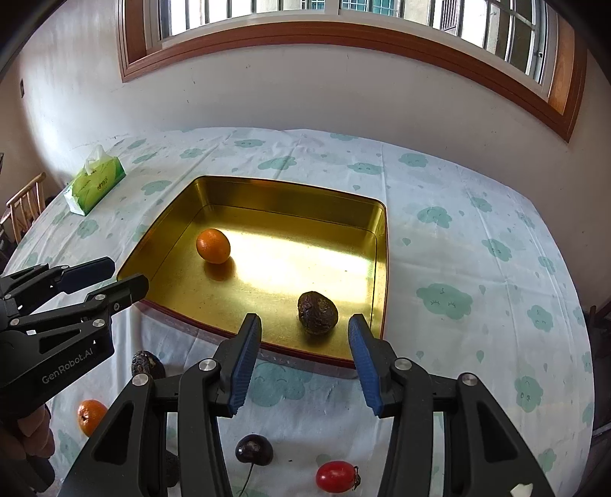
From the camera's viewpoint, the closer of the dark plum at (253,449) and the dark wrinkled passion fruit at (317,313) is the dark plum.
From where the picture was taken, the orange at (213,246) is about 22 cm away.
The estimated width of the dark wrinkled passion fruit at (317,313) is 3 cm.
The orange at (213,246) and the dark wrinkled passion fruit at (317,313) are 12 cm apart.
